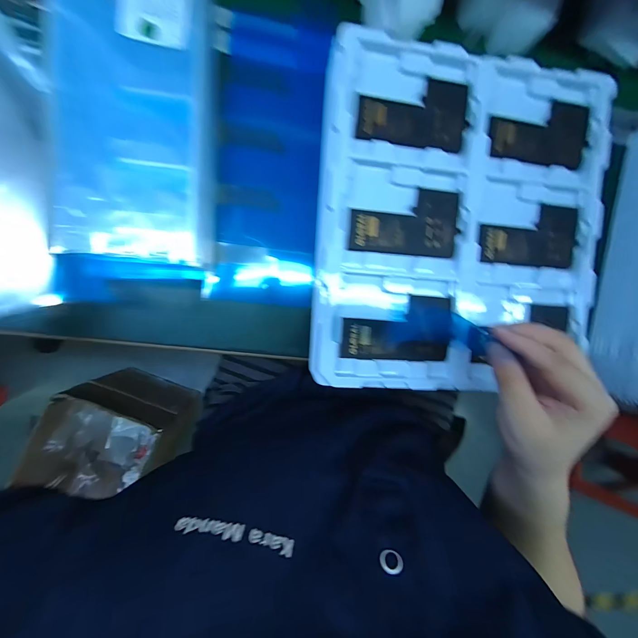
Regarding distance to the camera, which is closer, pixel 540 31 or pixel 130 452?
pixel 540 31

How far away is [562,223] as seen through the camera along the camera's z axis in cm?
30.6

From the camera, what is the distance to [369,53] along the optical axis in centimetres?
26.4

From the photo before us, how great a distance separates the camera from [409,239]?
0.931 feet

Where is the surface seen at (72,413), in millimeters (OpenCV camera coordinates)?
(-618, 237, 736)

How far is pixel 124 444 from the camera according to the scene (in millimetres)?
841

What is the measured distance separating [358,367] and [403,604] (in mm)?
167

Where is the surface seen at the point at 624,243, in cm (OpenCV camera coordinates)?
(36.1, -9.0, 34.7)

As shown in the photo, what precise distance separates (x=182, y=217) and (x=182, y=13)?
0.550 ft

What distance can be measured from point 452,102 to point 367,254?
169 mm

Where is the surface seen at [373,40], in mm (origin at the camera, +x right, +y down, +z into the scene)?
(49, -250, 264)

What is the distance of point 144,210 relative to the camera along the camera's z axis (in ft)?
0.844

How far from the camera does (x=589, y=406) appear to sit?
19.9cm

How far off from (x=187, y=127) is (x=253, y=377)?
300 millimetres

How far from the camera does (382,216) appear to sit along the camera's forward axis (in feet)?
0.911

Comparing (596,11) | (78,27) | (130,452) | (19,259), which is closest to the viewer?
(78,27)

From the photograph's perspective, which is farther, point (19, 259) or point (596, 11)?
point (596, 11)

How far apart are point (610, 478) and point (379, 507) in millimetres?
1396

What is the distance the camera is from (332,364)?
275 millimetres

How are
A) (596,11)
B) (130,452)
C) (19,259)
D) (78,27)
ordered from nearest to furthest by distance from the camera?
(78,27), (19,259), (596,11), (130,452)

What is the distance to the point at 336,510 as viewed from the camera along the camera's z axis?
199 mm

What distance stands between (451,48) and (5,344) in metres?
1.261
